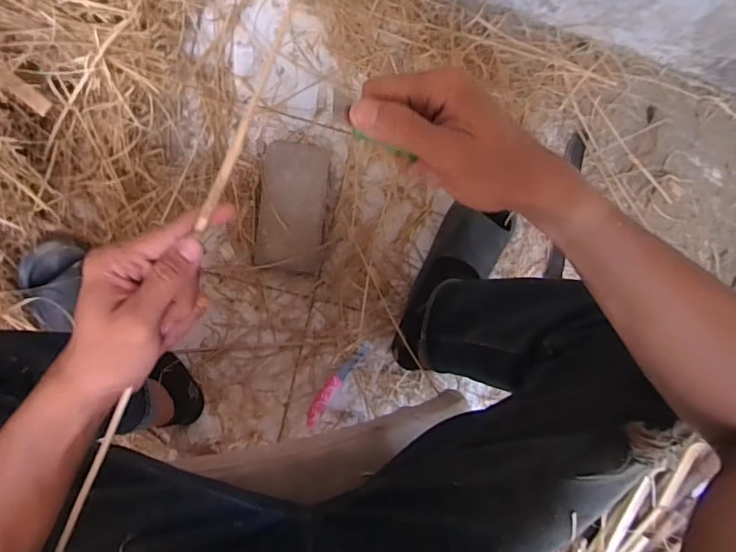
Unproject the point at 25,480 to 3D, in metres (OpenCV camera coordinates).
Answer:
(-0.225, 0.134, 0.324)

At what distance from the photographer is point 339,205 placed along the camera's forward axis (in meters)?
0.868

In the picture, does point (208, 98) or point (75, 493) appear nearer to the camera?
point (75, 493)

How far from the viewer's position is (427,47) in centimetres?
87.7

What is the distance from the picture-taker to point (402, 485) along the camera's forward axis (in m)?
0.500

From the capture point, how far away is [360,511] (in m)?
0.513

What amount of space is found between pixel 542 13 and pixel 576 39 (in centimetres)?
8.3

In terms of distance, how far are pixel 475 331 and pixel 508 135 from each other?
1.225 ft

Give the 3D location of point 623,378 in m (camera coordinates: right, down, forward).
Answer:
(0.202, 0.081, 0.392)

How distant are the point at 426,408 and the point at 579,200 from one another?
48.1cm

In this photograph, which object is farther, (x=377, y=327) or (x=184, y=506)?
(x=377, y=327)

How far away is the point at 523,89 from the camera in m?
0.910

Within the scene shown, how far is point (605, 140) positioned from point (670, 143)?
0.470ft

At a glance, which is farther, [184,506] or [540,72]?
[540,72]

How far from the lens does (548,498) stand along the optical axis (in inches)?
17.26

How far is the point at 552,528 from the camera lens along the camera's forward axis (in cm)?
44.5

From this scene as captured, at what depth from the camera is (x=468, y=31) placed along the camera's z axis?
88.3cm

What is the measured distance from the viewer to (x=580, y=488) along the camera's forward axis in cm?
42.3

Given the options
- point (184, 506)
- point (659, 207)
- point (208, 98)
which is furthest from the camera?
point (659, 207)

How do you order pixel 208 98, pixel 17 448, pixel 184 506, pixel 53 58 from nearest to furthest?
pixel 17 448 < pixel 184 506 < pixel 53 58 < pixel 208 98

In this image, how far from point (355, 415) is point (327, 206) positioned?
0.378 m

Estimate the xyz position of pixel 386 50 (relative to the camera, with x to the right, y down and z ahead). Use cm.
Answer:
(3.3, -39.8, 87.5)

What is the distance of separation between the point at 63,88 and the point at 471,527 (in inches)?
30.46
